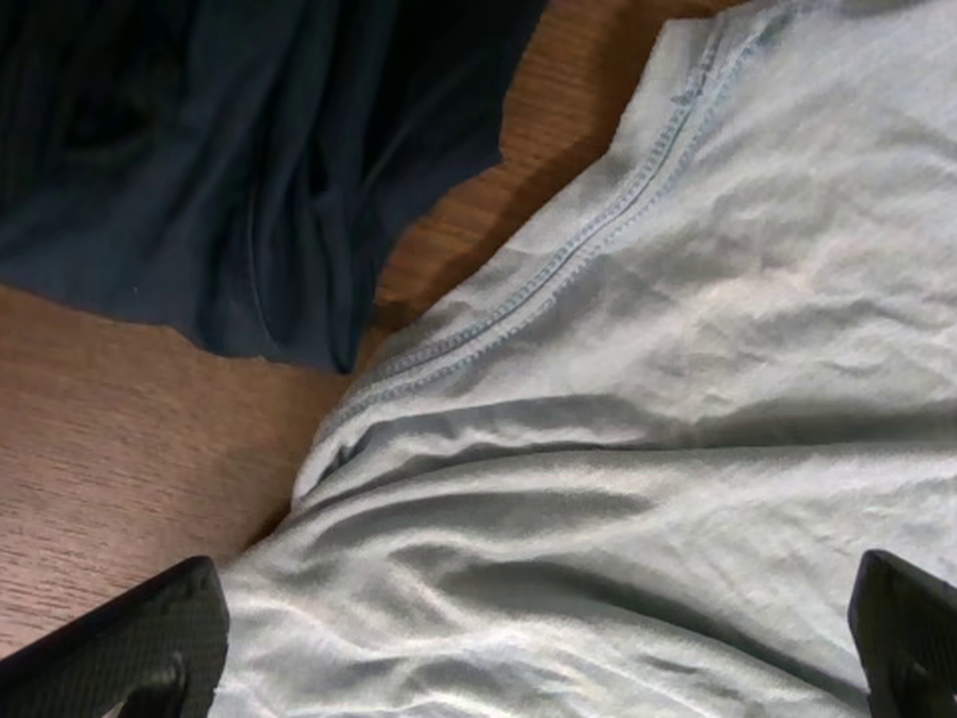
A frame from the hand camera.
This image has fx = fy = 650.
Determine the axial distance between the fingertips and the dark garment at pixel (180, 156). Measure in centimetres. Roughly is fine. It's 7 centimetres.
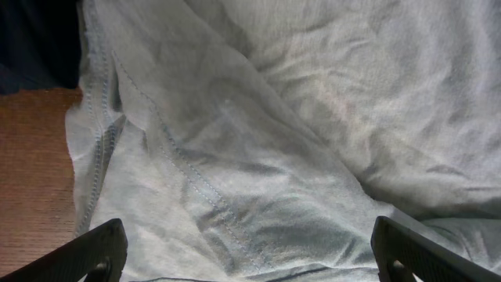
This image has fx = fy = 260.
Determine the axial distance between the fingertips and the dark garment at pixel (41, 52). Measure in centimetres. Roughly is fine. It's 4 centimetres.
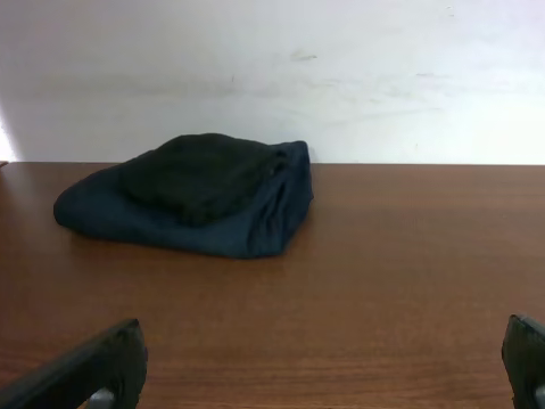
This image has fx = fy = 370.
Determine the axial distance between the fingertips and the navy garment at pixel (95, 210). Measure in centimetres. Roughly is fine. It's 29 centimetres.
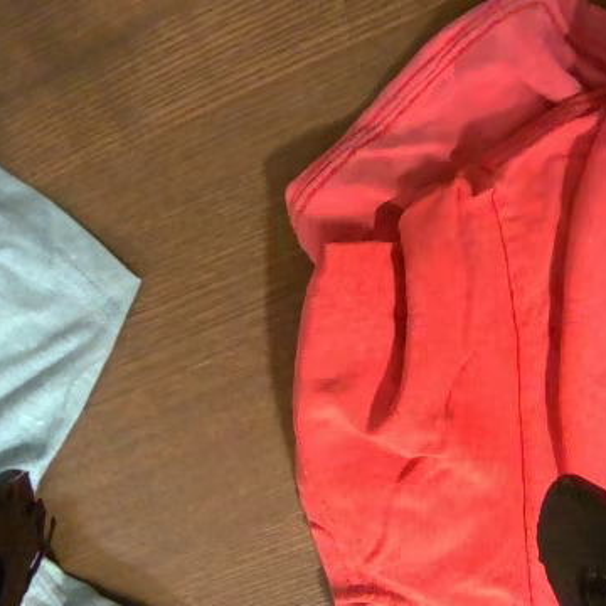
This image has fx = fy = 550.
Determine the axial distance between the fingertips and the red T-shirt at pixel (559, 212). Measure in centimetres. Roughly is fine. It's 16 centimetres.
